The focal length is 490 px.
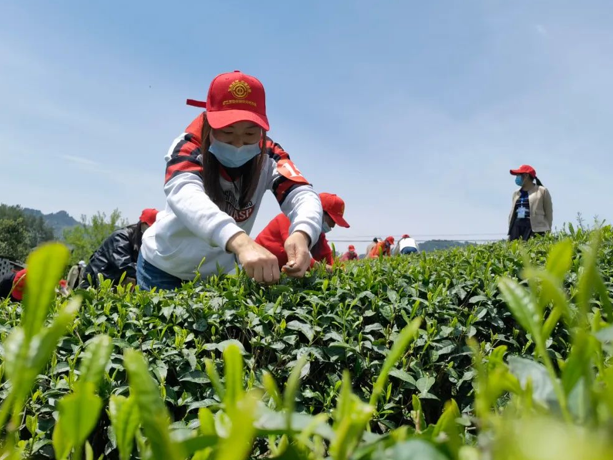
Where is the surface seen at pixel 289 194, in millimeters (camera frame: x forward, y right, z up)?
(3040, -103, 218)

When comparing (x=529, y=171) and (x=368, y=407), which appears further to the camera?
(x=529, y=171)

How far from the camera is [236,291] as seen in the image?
2.20 meters

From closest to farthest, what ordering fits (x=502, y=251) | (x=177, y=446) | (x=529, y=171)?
1. (x=177, y=446)
2. (x=502, y=251)
3. (x=529, y=171)

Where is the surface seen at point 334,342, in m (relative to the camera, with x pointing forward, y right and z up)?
(1.87, 0.11, -0.44)

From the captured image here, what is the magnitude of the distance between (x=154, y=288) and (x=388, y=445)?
202 centimetres

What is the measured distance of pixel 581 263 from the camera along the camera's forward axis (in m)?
2.59

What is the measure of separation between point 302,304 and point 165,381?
0.69 metres

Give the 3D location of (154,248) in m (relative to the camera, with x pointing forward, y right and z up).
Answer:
(2.98, -0.92, -0.11)

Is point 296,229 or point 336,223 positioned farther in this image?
point 336,223

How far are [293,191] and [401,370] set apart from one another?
1539 mm

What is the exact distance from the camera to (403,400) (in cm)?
183

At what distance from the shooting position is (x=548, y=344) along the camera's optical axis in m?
2.16

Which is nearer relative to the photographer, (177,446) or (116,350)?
(177,446)

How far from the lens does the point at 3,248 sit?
2427 inches

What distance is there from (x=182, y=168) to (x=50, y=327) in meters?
2.30

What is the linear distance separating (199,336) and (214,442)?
156 cm

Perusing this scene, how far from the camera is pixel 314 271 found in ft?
8.33

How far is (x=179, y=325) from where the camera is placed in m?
2.03

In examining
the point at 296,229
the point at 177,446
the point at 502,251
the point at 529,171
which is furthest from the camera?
the point at 529,171

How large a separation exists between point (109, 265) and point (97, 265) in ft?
0.37

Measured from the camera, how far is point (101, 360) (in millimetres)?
502

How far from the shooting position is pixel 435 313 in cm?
216
